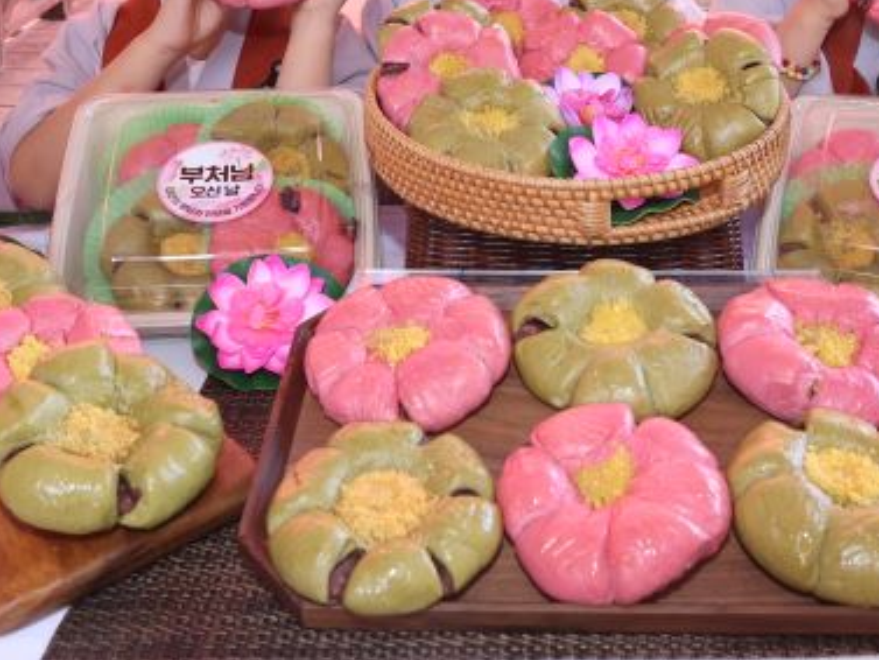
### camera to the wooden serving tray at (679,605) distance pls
71.1 cm from the camera.

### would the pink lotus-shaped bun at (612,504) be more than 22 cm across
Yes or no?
No

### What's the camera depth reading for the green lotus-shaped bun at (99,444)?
Around 77.9 cm.

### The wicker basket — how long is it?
22.6 cm or so.

